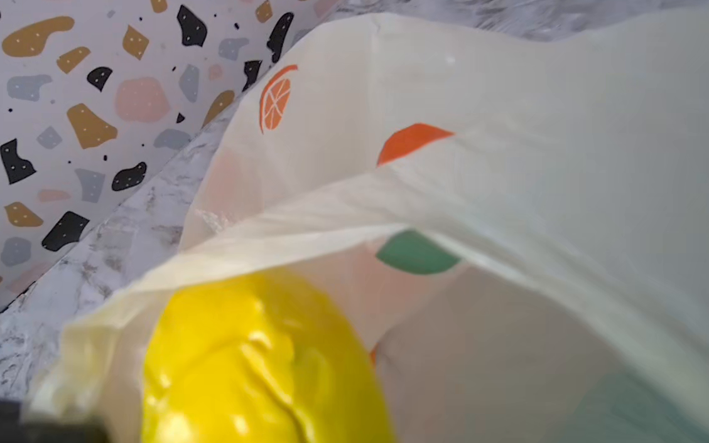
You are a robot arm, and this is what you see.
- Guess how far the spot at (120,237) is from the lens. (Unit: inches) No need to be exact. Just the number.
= 16
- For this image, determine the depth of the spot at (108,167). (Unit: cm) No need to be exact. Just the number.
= 46
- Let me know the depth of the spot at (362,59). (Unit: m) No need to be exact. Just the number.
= 0.20
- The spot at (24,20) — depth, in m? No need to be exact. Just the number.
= 0.35
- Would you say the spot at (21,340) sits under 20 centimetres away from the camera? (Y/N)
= N
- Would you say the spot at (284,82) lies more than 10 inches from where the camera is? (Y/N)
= N
